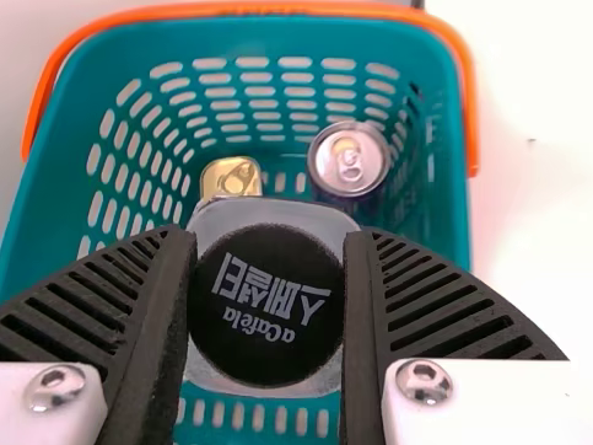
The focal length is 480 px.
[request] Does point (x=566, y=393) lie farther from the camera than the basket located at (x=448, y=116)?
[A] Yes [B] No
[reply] B
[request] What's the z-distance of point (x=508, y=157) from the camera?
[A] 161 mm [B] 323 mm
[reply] B
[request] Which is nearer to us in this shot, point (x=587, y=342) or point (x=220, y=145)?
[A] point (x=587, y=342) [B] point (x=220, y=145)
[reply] A
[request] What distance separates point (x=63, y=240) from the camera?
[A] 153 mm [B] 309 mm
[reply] B
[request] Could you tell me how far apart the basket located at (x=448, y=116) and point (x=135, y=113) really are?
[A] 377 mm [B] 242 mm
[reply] B
